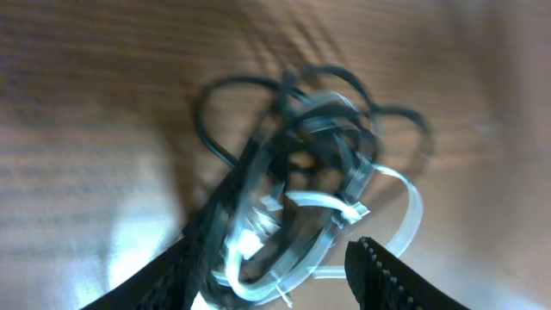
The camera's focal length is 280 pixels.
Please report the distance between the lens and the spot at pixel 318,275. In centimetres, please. 23.0
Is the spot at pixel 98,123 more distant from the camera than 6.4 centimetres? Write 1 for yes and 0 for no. 1
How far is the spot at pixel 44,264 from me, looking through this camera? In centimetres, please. 13.5
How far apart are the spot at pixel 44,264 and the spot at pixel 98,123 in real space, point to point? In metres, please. 0.073
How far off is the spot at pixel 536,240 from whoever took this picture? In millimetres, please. 494
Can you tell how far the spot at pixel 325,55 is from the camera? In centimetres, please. 20.5
